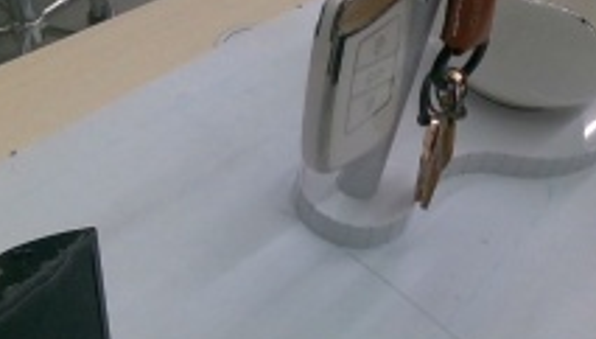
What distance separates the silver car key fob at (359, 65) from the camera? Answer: Approximately 20.0cm
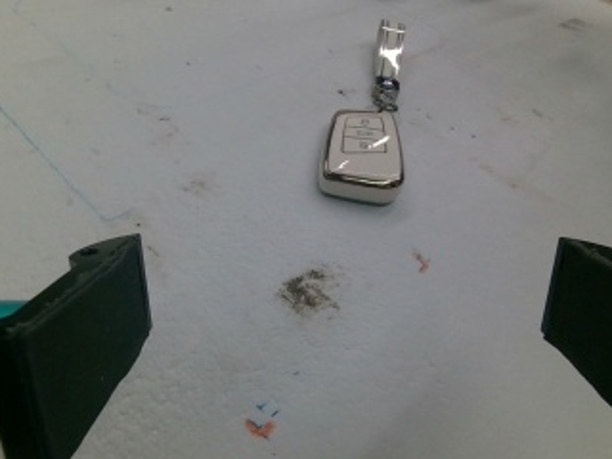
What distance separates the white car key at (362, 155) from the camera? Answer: Approximately 20.4cm
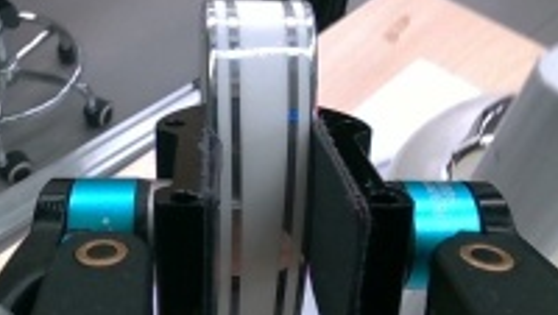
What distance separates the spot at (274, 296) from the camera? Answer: Approximately 9.0cm
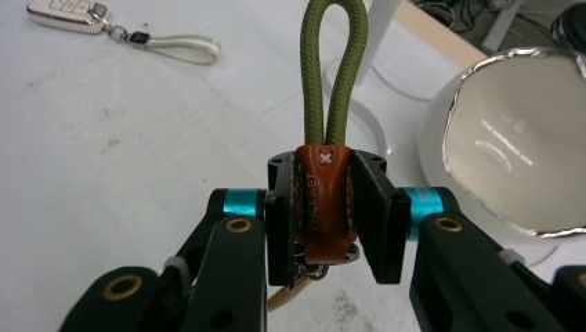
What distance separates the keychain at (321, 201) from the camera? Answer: Approximately 9.5cm
